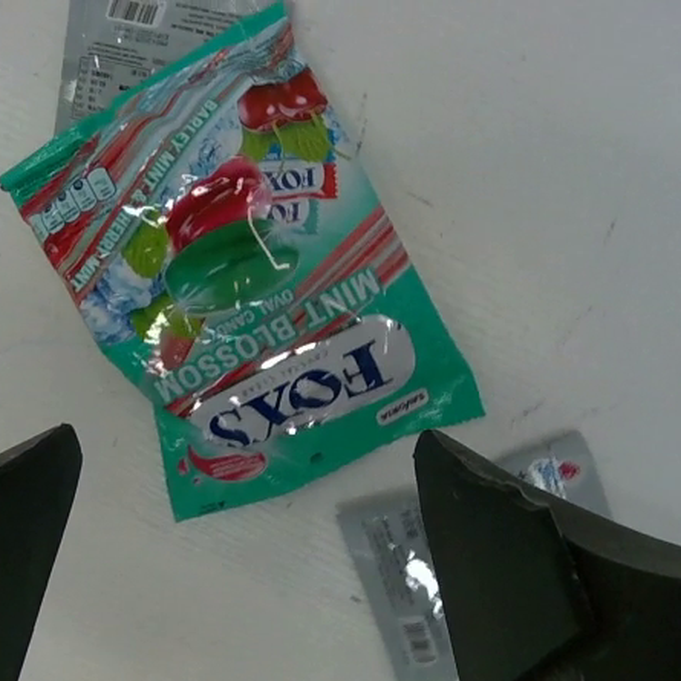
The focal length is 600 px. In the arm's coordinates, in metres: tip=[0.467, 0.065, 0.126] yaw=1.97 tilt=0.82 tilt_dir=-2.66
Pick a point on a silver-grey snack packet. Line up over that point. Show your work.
Silver-grey snack packet: at (120, 39)
Spot straight below the gripper: (276, 403)
Gap right in the picture: about -0.065 m
Gap up in the picture: about 0.146 m
Picture right, in the arm's axes = (cos(yaw), sin(yaw)) = (cos(1.97), sin(1.97)) = (-0.389, 0.921)
Picture up, in the arm's axes = (-sin(yaw), cos(yaw)) = (-0.921, -0.389)
Move = gap right * picture right + gap up * picture up = -0.065 * (-0.389, 0.921) + 0.146 * (-0.921, -0.389) = (-0.109, -0.117) m
Goal = tip + move = (0.467, 0.065) + (-0.109, -0.117) = (0.358, -0.052) m
Length of the move = sqrt((-0.109)^2 + (-0.117)^2) = 0.160 m
Lined up to begin with (within 0.02 m)? 0.160 >= 0.02, so no
